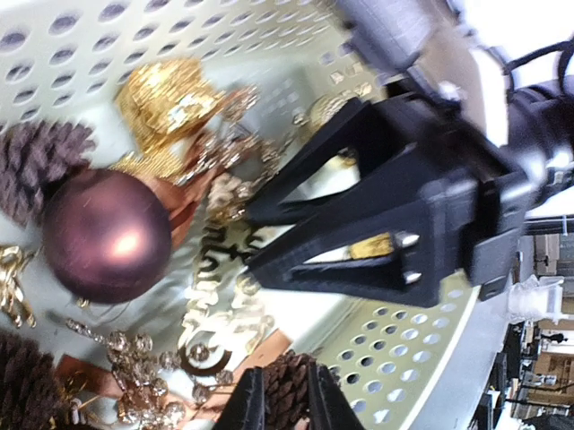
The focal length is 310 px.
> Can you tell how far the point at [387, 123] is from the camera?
0.12 metres, roughly.
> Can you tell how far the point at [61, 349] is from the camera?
0.10 metres, roughly.
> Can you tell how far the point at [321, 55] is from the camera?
0.19 metres, roughly.
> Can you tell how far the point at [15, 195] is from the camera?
0.08 metres, roughly.
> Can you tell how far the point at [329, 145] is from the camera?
0.14 metres, roughly.
